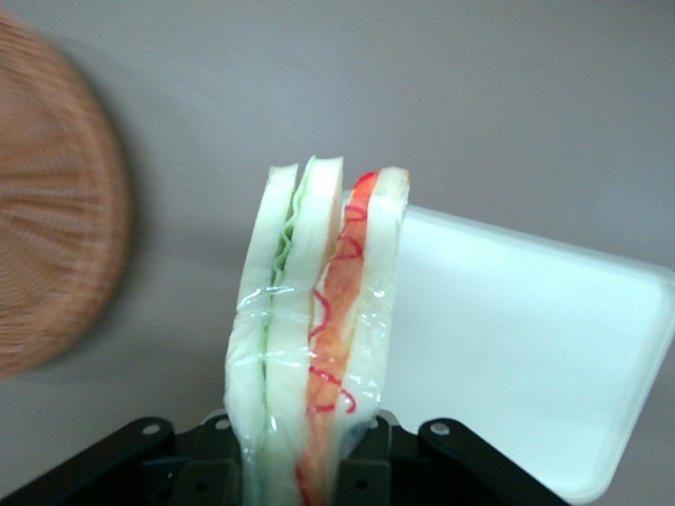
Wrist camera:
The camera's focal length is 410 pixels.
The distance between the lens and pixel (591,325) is 16.2 in.
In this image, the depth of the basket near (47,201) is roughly 12.9 in.
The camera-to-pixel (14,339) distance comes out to 12.7 in.
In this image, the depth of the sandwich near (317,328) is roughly 4.5 in.
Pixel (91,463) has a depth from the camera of 3.9 in.
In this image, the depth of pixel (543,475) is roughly 17.4 in.
